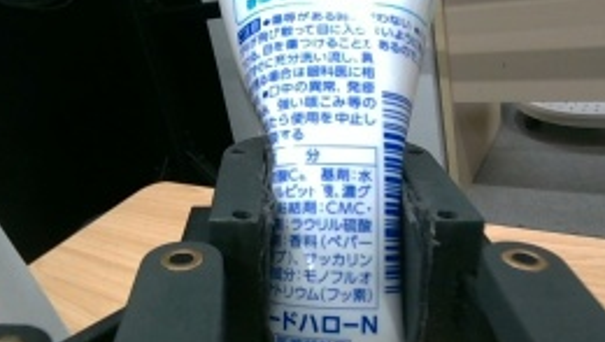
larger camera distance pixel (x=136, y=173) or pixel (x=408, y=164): Pixel (x=136, y=173)
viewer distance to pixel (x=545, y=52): 117.0 centimetres
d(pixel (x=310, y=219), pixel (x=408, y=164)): 2.2 centimetres
